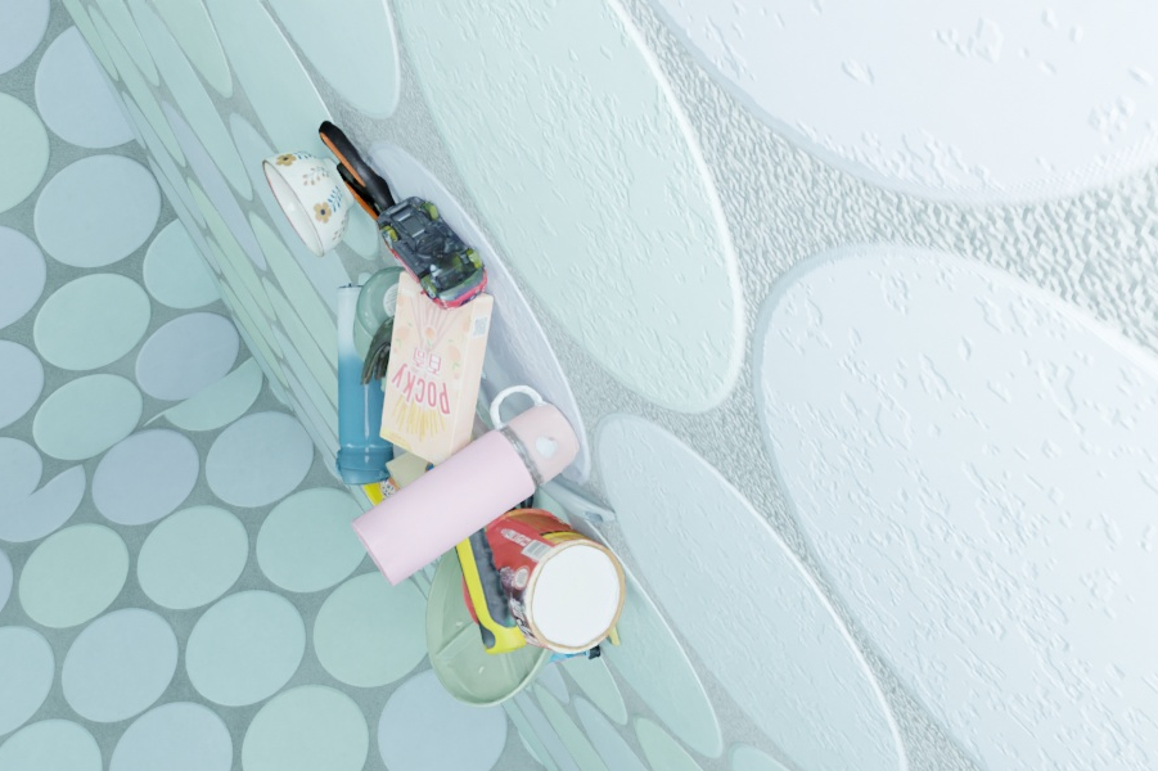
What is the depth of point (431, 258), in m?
0.939
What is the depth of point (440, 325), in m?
1.062
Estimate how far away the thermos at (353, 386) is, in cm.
129.8
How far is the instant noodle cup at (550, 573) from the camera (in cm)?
113.6
